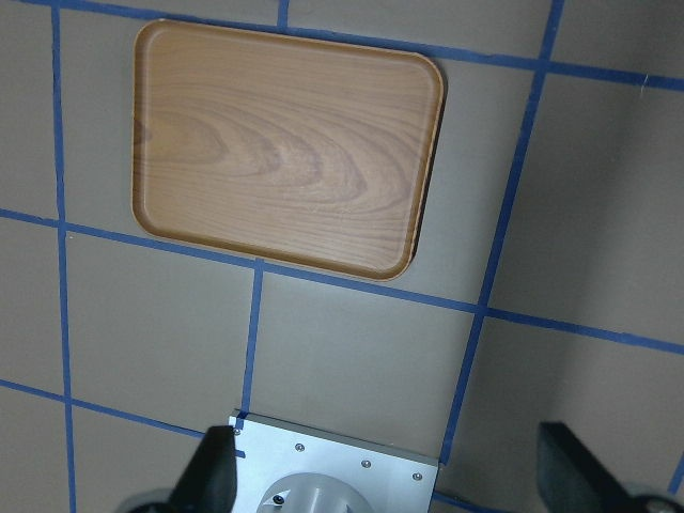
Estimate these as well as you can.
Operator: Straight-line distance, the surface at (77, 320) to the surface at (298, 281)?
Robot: 29.1cm
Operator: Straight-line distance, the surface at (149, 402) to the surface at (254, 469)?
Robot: 15.7cm
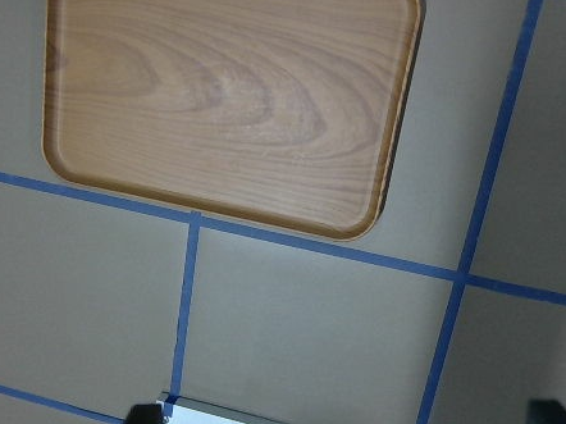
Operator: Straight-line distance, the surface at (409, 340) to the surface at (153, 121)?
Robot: 29.9cm
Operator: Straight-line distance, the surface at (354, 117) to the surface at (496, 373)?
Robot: 26.0cm
